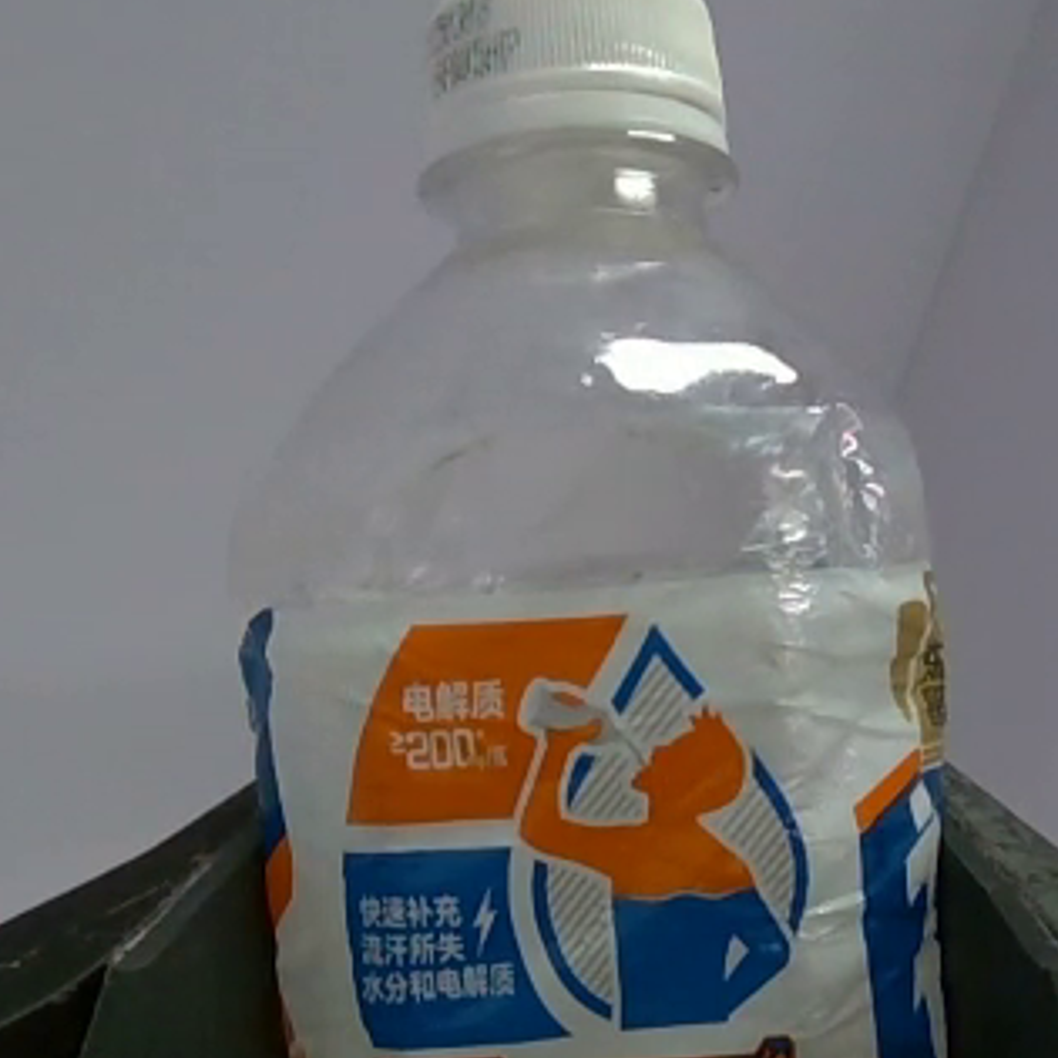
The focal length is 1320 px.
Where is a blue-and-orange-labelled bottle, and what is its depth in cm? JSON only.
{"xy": [596, 643], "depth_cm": 10.1}
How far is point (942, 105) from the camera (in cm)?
56.0
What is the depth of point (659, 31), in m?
0.127
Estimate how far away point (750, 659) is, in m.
0.102
